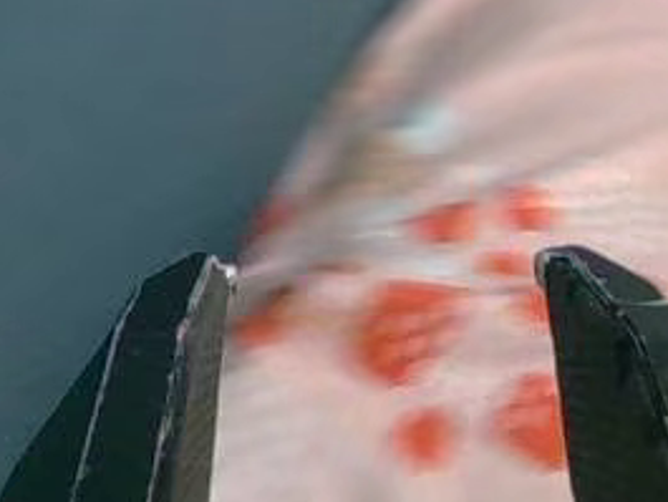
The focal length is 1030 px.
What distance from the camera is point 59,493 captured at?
3.00 inches

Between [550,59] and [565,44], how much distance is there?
0.061 ft

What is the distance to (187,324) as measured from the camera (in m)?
0.093

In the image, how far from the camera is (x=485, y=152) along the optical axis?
48.9 centimetres

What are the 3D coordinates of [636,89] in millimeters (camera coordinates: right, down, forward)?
(159, -85, 537)

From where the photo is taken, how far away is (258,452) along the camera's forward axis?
371mm

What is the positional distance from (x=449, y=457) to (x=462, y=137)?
18.2cm

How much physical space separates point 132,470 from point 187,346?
16mm

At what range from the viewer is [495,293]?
1.326ft

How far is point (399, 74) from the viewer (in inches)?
22.23

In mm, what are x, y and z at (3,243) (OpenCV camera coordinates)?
(-120, -3, 374)

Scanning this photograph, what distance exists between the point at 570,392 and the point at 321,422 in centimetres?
27.6

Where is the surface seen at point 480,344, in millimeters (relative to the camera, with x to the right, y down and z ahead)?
(54, 34, 392)

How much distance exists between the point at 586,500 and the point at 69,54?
0.298m

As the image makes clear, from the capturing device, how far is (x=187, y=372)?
89mm

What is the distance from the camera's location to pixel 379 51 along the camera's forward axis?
0.583m

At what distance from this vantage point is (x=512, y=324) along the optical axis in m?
0.396

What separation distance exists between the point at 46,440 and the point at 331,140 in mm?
482
